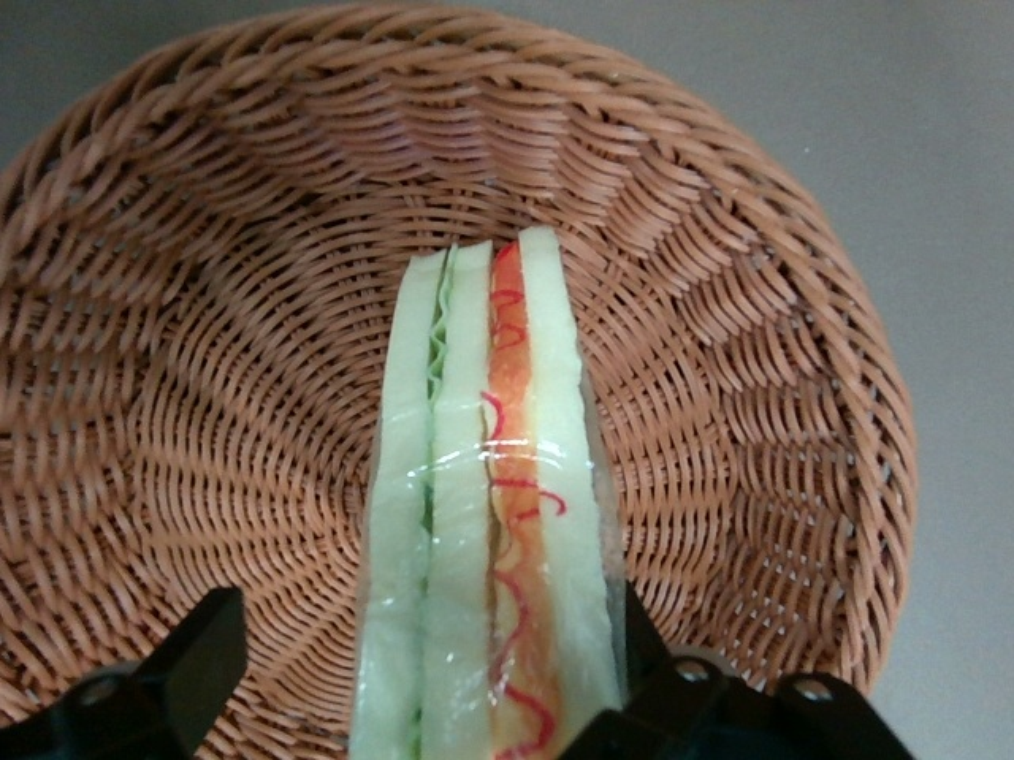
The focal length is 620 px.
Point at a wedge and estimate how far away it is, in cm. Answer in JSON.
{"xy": [484, 523], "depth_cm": 13.1}
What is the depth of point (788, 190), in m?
0.154
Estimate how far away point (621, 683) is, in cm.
11.8
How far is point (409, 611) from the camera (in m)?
0.123
